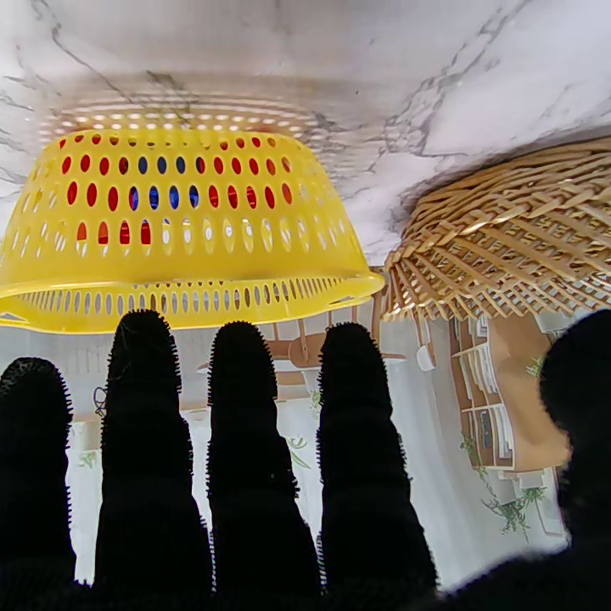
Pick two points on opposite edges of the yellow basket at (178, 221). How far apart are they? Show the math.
Physical span ~ 12.7 cm
Opposite edges: (4, 235), (348, 220)
Span in pixels = sqrt((348 - 4)**2 + (235 - 220)**2) = 344 px
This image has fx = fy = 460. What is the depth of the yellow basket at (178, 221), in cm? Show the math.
Depth = focal length * physical span / span in pixels = 460 * 12.7 / 344 = 17.0 cm
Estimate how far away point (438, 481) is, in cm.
85.6
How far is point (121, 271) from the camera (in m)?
0.147
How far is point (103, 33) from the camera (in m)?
0.135
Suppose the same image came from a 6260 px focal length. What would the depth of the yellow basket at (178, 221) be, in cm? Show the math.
Depth = focal length * physical span / span in pixels = 6260 * 12.7 / 344 = 231.1 cm
